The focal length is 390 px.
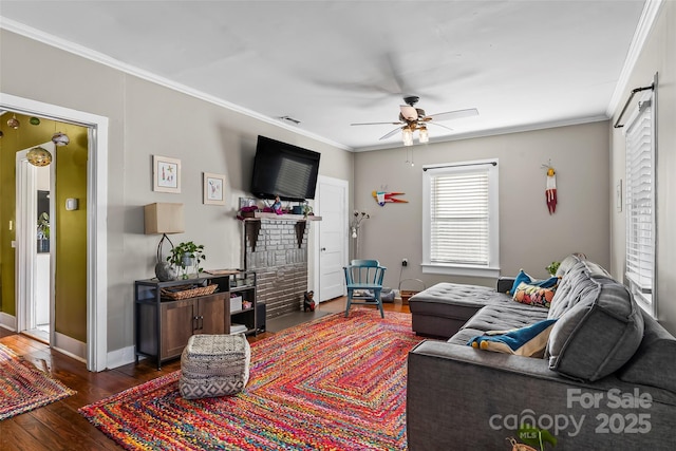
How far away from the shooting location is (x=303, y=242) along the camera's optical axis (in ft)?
18.3

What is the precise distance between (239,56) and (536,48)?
93.0 inches

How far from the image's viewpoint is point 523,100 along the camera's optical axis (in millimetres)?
4262

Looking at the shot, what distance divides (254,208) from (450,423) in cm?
339

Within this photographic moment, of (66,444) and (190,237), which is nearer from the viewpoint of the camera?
(66,444)

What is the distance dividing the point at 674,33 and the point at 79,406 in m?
4.19

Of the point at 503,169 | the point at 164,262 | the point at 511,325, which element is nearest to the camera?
the point at 511,325

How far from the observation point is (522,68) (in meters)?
3.38

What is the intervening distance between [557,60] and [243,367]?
3.51m

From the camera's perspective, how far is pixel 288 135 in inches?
212

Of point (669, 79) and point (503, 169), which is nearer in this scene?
point (669, 79)

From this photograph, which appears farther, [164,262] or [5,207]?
[5,207]

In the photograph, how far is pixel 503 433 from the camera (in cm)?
160

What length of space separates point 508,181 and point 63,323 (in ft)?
18.4

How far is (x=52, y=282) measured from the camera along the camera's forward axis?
12.4 ft

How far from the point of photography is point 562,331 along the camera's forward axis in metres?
1.66

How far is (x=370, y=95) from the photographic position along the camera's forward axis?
13.2 feet

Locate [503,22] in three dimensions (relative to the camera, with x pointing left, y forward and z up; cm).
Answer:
(-113, 263, 139)

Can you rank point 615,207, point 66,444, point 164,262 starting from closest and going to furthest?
1. point 66,444
2. point 164,262
3. point 615,207

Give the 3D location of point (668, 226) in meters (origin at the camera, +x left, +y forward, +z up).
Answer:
(-1.88, 2.19, -0.01)

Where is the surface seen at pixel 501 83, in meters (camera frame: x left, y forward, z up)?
(-1.59, 3.76, 1.38)

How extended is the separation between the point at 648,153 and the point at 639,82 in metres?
0.65

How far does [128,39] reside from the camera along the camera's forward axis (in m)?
2.88
